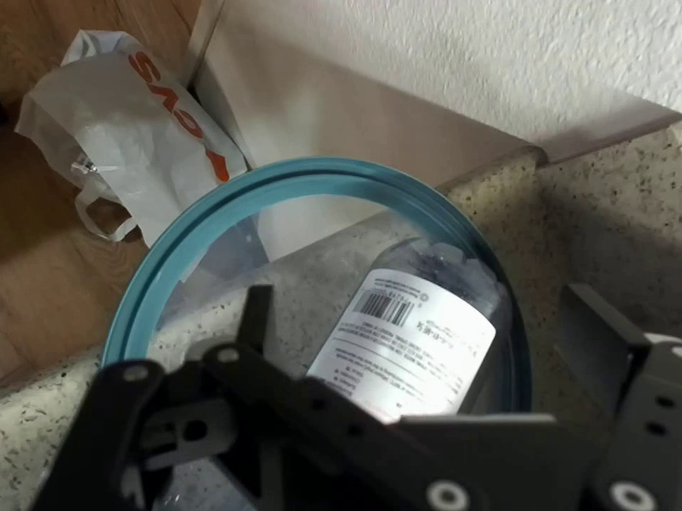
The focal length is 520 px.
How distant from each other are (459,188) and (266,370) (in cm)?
27.4

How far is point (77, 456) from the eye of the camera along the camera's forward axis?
0.083 meters

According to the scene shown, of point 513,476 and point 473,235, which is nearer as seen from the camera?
point 513,476

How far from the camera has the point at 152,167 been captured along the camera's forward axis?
0.815 metres

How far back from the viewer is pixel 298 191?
0.954 feet

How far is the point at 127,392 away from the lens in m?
0.099

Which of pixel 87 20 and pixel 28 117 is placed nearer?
pixel 28 117

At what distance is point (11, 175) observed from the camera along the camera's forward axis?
101.2 cm

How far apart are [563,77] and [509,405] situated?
8.17 inches

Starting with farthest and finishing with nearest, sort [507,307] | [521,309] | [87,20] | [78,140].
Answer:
1. [87,20]
2. [78,140]
3. [521,309]
4. [507,307]

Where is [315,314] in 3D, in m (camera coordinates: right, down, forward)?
(-0.016, 0.036, 0.314)

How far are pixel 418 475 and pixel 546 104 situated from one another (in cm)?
32.7

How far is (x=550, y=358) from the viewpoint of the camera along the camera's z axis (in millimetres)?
375

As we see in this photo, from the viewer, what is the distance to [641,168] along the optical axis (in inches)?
11.50

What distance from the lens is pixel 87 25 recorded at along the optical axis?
3.647ft

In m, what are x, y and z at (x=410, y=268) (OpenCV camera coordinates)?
(0.037, 0.007, 0.280)

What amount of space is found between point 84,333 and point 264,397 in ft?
3.503

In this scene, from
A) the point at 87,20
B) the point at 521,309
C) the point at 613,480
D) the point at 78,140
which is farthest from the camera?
the point at 87,20

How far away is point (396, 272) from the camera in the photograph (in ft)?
0.903

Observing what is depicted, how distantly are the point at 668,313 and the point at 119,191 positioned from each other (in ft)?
2.451

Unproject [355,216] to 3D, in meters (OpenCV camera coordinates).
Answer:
(0.009, -0.024, 0.316)

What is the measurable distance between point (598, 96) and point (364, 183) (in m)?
0.149

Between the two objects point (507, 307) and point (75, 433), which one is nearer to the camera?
point (75, 433)
